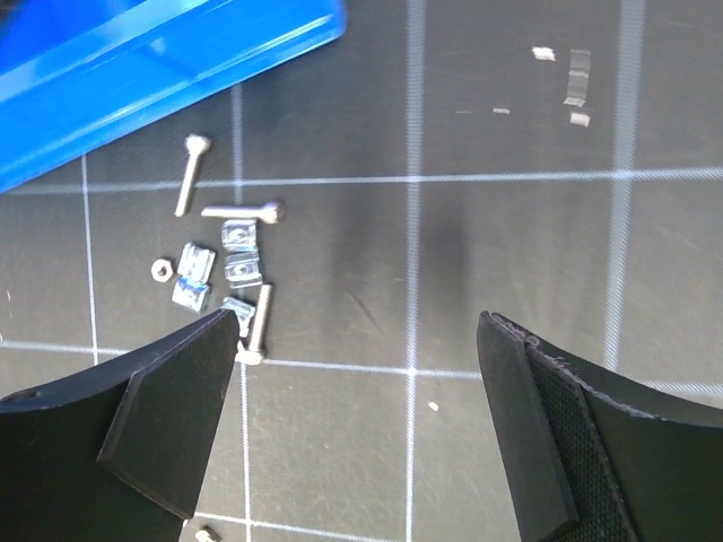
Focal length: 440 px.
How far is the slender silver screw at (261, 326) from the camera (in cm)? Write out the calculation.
Real size ≈ 4.3 cm
Endpoints: (248, 363), (271, 298)
Size in the image = √((271 − 248)² + (363 − 298)²) = 69 px
Distance from the camera = focal length × real size / size in the image = 440 × 4.3 / 69 = 27.4 cm
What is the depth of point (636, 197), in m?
0.220
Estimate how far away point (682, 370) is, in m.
0.223
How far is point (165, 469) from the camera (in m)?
0.098
